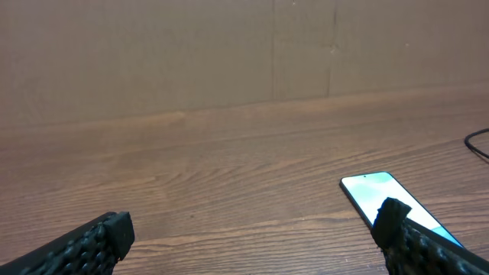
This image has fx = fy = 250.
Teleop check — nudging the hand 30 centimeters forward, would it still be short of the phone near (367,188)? Nope.
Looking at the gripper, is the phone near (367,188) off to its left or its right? right
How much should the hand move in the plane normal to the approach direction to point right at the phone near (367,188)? 16.7 centimeters to the right; 13.7 centimeters down.
